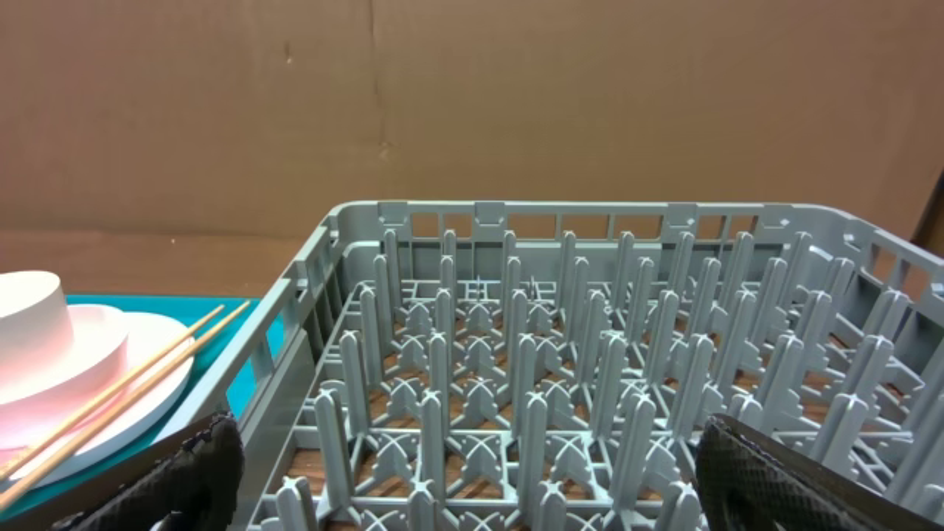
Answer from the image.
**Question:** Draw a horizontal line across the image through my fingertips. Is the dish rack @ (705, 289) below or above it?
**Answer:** above

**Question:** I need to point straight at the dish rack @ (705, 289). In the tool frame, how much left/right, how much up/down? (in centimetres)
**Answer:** right by 19.8, then down by 11.6

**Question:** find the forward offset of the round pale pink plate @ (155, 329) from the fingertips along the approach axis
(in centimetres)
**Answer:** 26.4

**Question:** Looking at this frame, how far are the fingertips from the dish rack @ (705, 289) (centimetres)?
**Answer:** 36.7

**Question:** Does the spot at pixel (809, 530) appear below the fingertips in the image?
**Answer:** yes

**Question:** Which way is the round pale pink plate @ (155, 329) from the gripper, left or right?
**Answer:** left

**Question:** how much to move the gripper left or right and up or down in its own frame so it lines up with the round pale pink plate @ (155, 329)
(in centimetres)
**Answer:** left by 26.2, then down by 14.4

